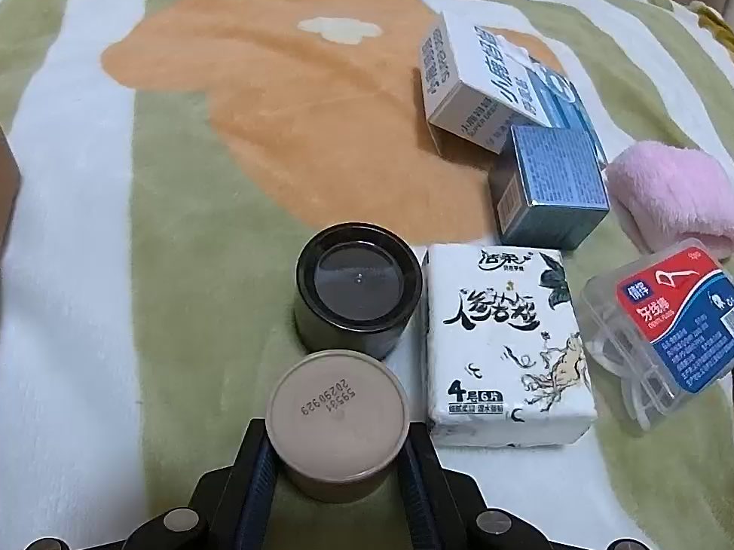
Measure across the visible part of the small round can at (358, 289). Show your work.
Actual size ≈ 3.4 cm
Edges: (296, 281), (420, 297)
Size in pixels = sqrt((420 - 296)^2 + (297 - 281)^2) = 125 px
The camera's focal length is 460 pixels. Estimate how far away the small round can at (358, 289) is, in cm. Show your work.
Depth = focal length * actual size / size in pixels = 460 * 3.4 / 125 = 12.5 cm
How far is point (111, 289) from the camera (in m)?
0.134
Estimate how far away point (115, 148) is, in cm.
16.3
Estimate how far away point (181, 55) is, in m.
0.206
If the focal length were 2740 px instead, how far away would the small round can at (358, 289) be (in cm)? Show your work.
Depth = focal length * actual size / size in pixels = 2740 * 3.4 / 125 = 74.5 cm
